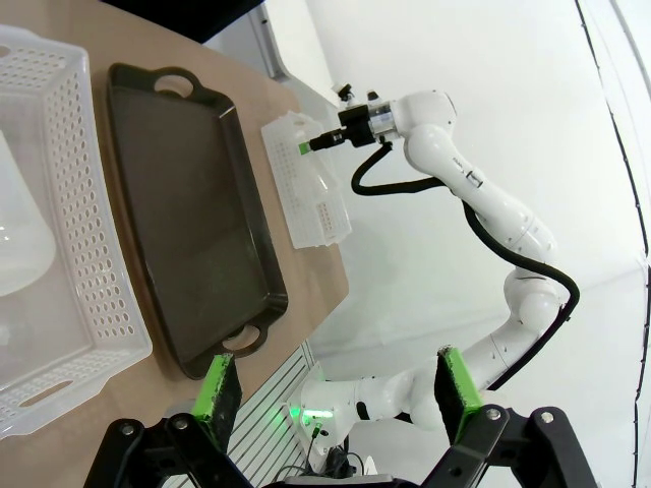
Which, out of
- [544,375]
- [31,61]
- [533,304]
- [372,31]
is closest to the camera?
[31,61]

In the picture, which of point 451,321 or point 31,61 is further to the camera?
point 451,321

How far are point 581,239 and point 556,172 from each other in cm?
38.8

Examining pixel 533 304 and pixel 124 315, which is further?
pixel 533 304

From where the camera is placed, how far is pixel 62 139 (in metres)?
0.26

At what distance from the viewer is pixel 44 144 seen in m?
0.27

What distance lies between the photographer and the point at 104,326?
0.29m

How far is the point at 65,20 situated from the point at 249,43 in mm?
760

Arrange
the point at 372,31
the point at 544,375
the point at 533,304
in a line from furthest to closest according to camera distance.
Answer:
the point at 544,375 → the point at 372,31 → the point at 533,304

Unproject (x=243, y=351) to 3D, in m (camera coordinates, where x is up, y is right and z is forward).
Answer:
(-0.137, -0.110, 0.476)

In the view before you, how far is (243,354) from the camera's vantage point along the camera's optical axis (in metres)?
0.47

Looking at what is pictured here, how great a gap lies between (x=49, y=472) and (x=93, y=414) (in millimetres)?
76

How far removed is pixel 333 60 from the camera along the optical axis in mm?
1566

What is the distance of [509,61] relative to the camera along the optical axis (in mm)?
1438

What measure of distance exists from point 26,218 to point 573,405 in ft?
8.75

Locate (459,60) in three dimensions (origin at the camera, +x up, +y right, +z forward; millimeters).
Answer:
(873, 621, 1476)

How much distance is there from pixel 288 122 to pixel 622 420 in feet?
9.31

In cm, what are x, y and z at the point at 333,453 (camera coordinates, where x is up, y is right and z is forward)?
(-62.4, 2.5, 100.6)

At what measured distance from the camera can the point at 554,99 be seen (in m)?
1.45

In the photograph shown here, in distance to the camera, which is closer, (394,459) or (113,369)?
(113,369)

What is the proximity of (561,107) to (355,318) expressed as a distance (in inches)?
61.15

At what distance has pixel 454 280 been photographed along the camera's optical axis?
5.942 ft

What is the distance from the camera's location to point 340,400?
92.0 centimetres
